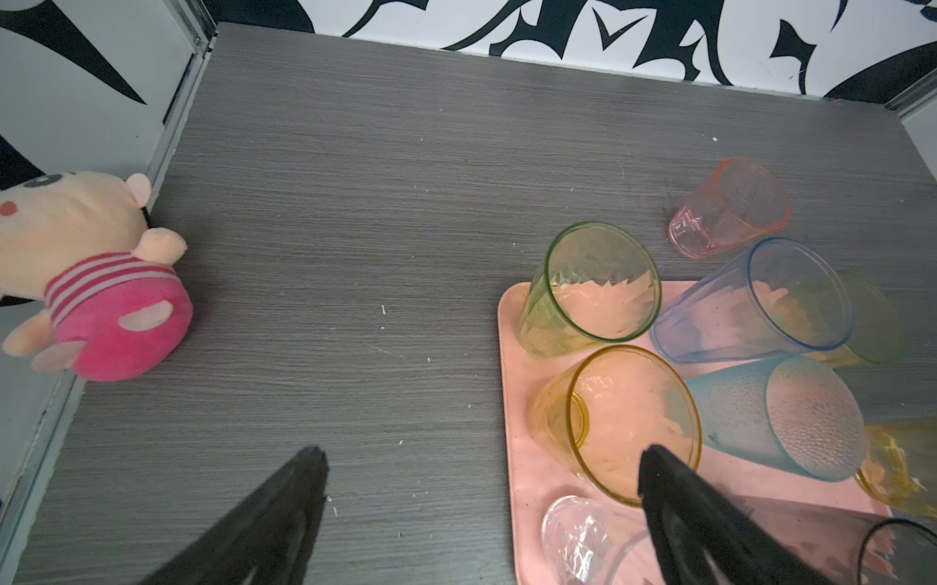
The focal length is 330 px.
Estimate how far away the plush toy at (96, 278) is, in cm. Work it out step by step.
Real size ≈ 16.5 cm
Endpoints: (96, 172), (96, 380)
Size in the image = 380 - 172 = 208 px
Distance = focal length · real size / size in the image = 330 · 16.5 / 208 = 26.2 cm
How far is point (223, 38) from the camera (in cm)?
44.8
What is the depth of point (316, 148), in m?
0.402
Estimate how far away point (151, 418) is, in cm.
28.1
